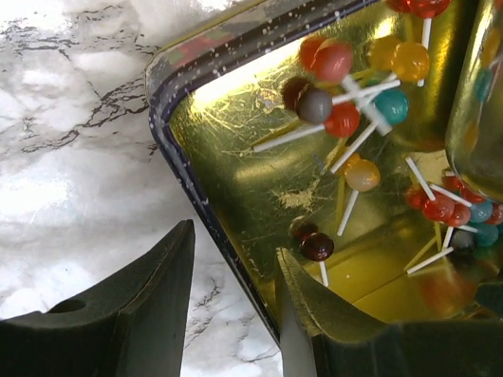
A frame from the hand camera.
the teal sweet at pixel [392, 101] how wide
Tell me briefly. About 1.2 centimeters.
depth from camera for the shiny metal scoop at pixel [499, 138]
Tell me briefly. Its depth is about 13.1 centimeters.
